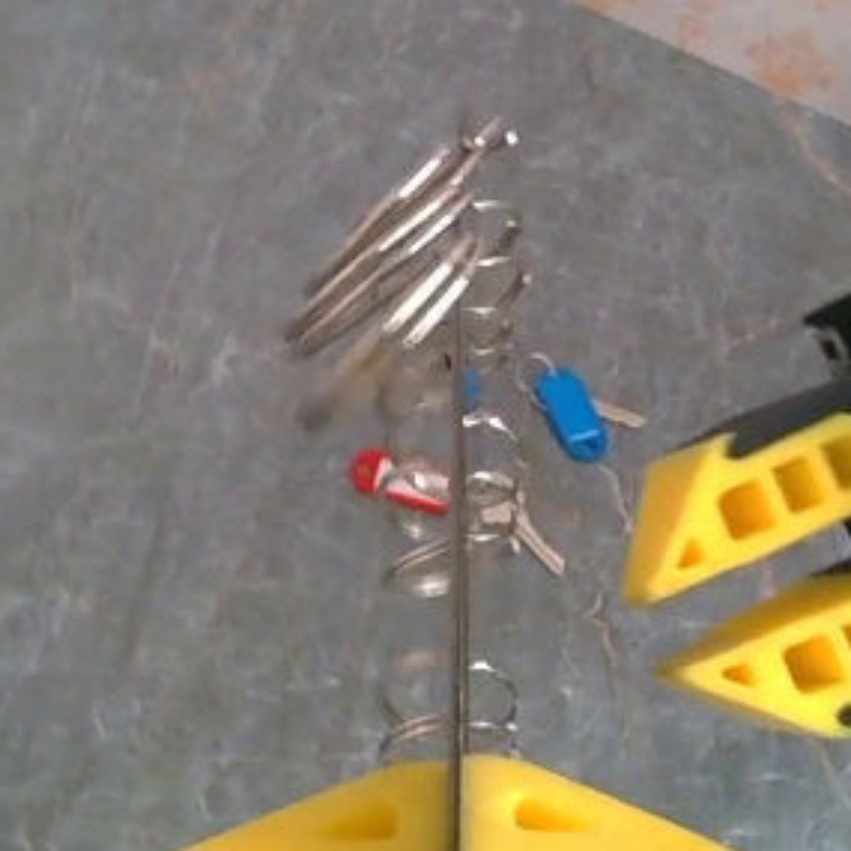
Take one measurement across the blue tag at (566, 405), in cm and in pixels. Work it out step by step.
True size: about 5.0 cm
Edges: (546, 367), (597, 462)
Size in pixels = sqrt((597 - 546)^2 + (462 - 367)^2) = 108 px
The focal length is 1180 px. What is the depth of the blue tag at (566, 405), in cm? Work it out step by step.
Depth = focal length * true size / size in pixels = 1180 * 5.0 / 108 = 54.6 cm
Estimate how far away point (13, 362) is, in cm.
49.7
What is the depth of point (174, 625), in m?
0.44
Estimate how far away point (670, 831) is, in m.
0.08
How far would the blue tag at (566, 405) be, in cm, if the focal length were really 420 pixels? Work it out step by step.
Depth = focal length * true size / size in pixels = 420 * 5.0 / 108 = 19.4 cm
